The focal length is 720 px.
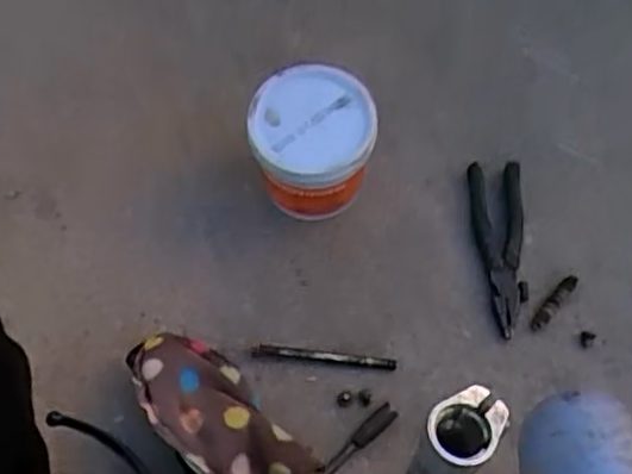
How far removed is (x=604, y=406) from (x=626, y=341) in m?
0.307

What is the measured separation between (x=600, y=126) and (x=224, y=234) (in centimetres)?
46.3

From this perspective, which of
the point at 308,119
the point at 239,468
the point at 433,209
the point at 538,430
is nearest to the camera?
the point at 538,430

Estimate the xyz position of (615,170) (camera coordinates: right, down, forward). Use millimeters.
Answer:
(343, -76, 833)

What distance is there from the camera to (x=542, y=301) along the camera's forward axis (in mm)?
742

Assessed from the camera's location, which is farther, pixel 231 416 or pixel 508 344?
pixel 508 344

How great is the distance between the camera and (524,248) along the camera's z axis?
0.757 meters

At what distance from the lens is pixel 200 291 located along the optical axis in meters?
0.726

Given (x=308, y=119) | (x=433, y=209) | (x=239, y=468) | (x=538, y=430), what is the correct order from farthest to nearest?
1. (x=433, y=209)
2. (x=308, y=119)
3. (x=239, y=468)
4. (x=538, y=430)

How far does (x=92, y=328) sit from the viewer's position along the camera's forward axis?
71.1 centimetres

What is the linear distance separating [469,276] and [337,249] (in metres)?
0.139

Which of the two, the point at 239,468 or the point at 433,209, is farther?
the point at 433,209

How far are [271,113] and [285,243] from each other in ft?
0.436

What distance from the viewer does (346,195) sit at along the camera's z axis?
2.454 feet

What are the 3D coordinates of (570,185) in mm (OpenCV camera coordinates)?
(281, -57, 803)

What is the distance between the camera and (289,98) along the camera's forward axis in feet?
2.285

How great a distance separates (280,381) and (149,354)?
0.134 meters

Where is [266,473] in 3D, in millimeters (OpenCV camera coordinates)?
(-42, 200, 605)

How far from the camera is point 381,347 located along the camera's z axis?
28.11 inches

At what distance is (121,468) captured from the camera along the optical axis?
64.8cm

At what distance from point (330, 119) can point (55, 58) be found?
0.333m

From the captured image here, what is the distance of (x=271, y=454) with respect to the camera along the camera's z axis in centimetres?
60.8
